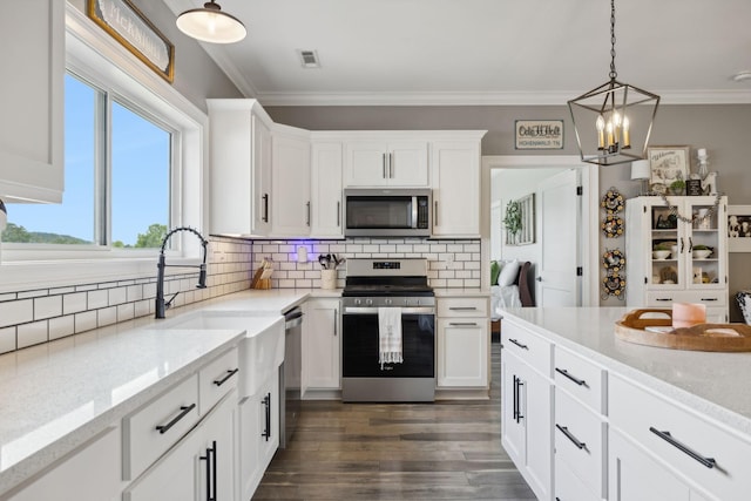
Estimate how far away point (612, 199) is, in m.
3.971
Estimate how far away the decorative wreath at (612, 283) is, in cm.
395.7
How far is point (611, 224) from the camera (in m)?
3.963
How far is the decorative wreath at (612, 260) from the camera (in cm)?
396.5
